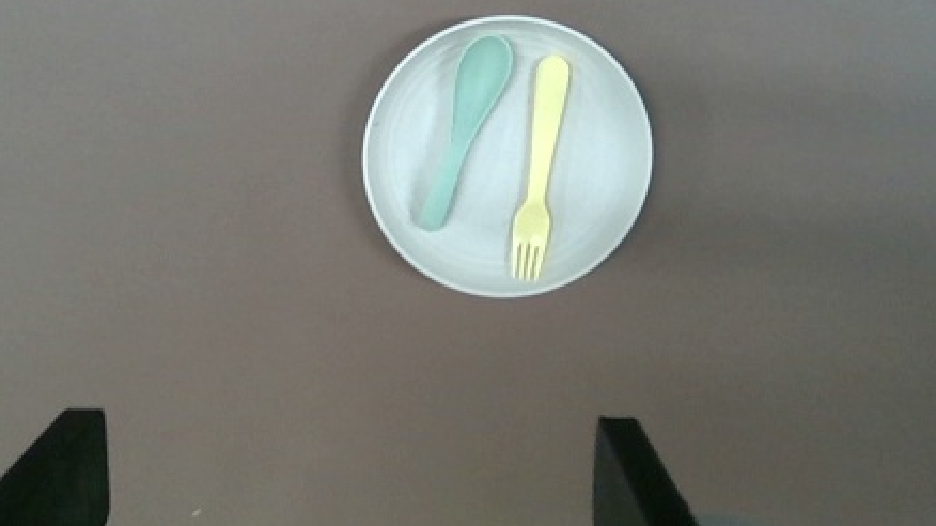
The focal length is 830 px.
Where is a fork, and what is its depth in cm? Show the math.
Position in the image: (535, 161)
Opposite edges: (524, 281), (553, 54)
Size in pixels = √((553 - 524)² + (281 - 54)²) = 229 px
Physical size ≈ 16.5 cm
Depth = focal length · physical size / size in pixels = 830 · 16.5 / 229 = 59.8 cm
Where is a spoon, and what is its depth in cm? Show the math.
Position in the image: (469, 133)
Opposite edges: (419, 216), (499, 36)
Size in pixels = √((499 - 419)² + (216 - 36)²) = 197 px
Physical size ≈ 14.0 cm
Depth = focal length · physical size / size in pixels = 830 · 14.0 / 197 = 59.0 cm
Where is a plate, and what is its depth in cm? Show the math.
Position in the image: (610, 152)
Opposite edges: (362, 157), (652, 157)
Size in pixels = 652 - 362 = 290 px
Physical size ≈ 20.3 cm
Depth = focal length · physical size / size in pixels = 830 · 20.3 / 290 = 58.1 cm
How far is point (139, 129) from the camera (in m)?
0.591
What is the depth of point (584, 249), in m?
0.598
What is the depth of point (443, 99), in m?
0.583
